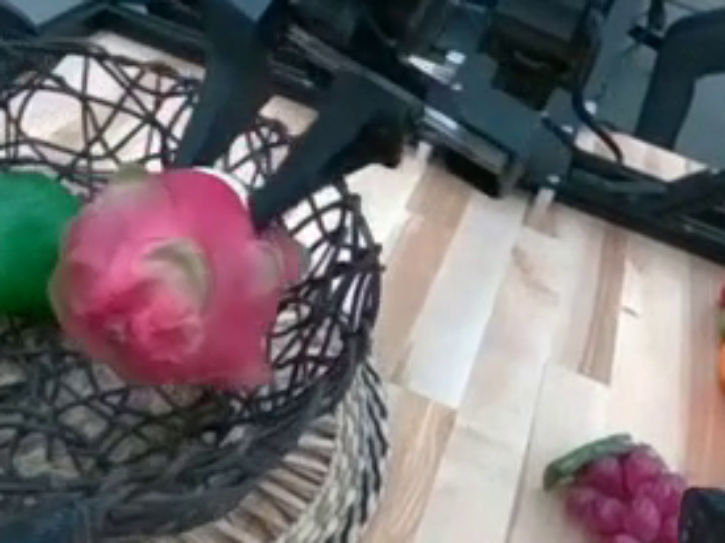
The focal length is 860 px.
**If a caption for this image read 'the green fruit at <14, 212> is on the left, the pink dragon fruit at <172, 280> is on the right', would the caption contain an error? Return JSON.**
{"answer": "no"}

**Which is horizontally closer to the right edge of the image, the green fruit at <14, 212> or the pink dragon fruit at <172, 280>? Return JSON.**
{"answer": "the pink dragon fruit"}

